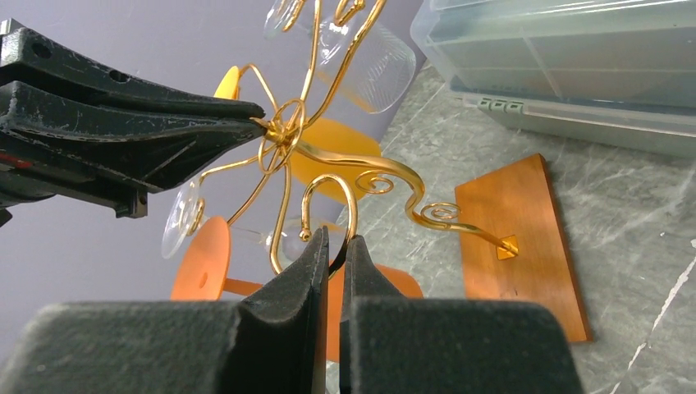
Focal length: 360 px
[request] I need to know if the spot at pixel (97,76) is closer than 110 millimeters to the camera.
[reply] No
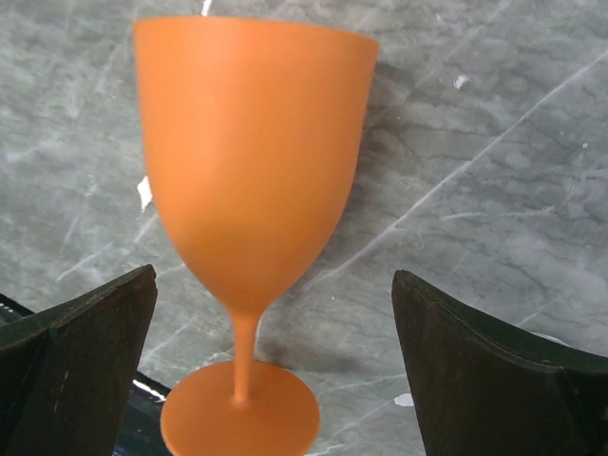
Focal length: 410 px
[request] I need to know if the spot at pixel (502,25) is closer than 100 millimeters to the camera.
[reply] No
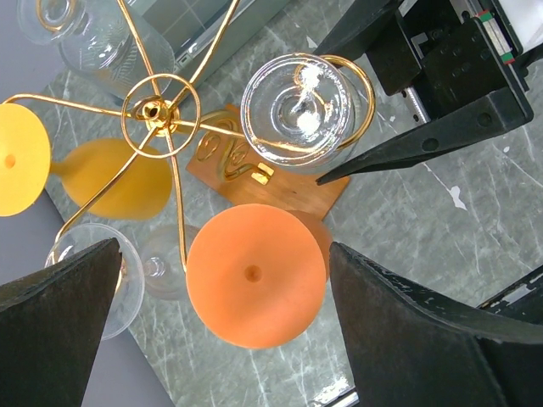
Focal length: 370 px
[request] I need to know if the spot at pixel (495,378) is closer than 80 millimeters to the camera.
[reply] Yes
